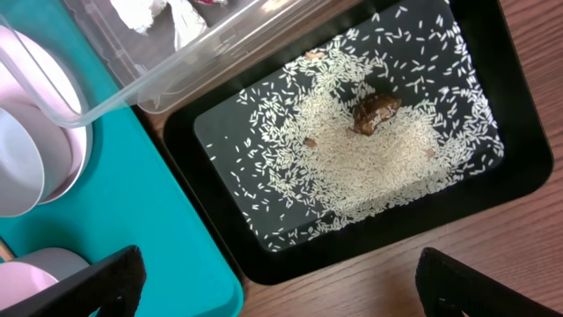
### Which way is the black tray located at (516, 177) from the gripper, left or right?
Right.

